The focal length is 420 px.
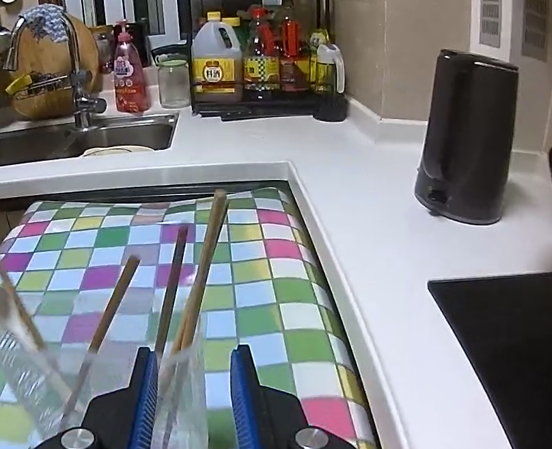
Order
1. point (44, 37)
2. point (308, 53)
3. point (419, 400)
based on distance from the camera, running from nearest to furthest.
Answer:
point (419, 400), point (44, 37), point (308, 53)

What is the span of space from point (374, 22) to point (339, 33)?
0.791 feet

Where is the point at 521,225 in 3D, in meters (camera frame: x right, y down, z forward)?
(0.414, -0.007, 0.615)

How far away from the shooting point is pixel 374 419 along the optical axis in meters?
0.337

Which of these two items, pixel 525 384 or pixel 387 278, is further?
pixel 387 278

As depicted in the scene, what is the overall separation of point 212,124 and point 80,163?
14.08 inches

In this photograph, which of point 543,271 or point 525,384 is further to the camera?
point 543,271

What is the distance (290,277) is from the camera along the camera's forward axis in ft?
1.780

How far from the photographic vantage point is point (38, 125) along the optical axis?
1.125 meters

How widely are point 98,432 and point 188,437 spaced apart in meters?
0.242

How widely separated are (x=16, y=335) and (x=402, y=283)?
39.2 cm

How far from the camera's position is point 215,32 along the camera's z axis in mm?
1045

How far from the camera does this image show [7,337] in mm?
228

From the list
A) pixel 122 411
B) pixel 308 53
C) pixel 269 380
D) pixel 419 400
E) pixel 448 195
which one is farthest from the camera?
pixel 308 53

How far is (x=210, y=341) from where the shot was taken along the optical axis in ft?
1.438

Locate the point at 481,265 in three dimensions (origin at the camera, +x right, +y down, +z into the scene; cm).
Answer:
(27.5, 4.7, 50.5)

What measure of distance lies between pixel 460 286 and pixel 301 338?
7.73 inches

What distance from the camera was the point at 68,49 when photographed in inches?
38.71

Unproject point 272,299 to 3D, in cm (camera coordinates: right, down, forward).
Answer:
(-0.3, 9.0, 50.1)

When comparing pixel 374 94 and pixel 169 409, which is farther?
pixel 374 94

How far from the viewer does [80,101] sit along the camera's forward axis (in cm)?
107.7

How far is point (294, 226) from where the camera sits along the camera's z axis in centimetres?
68.4

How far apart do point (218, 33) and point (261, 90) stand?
0.199 m
